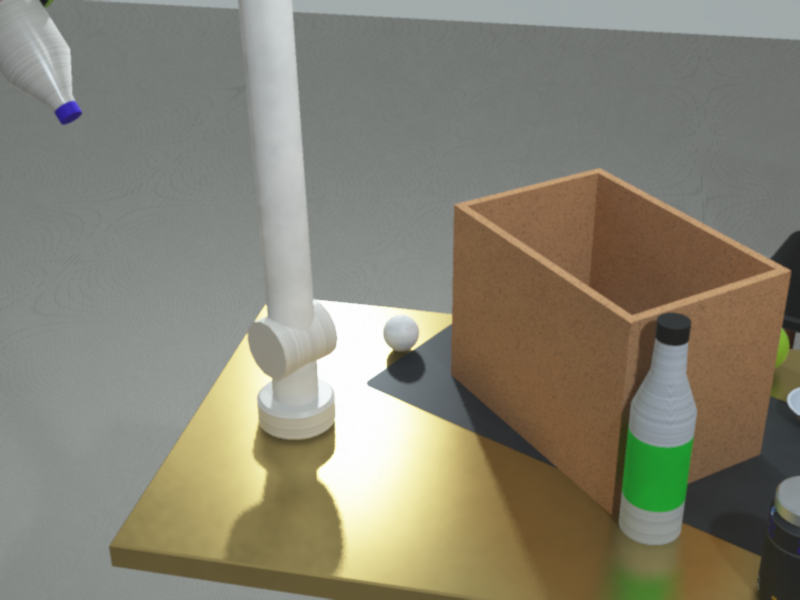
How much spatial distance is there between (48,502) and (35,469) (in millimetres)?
131

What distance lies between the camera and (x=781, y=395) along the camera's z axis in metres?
1.39

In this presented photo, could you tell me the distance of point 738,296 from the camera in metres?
1.16

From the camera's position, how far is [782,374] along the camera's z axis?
1425mm

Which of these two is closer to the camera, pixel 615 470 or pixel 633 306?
pixel 615 470

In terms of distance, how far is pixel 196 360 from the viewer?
10.170 feet

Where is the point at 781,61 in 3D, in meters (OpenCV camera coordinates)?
(1.643, -1.027, 5.209)

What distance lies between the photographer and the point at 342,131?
14.804 ft

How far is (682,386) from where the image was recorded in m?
1.09

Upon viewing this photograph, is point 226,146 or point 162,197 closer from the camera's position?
point 162,197

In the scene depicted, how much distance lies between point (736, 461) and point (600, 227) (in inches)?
12.50

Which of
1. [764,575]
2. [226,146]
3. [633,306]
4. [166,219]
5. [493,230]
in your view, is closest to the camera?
[764,575]

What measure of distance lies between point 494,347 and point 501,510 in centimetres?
19.5

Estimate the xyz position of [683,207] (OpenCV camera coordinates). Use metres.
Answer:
(0.914, -0.298, 3.901)

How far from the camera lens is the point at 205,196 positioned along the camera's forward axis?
400.0 centimetres

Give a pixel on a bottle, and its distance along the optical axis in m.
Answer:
(660, 440), 1.102 m

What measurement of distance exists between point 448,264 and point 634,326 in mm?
2466

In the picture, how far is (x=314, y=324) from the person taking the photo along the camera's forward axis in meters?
1.28
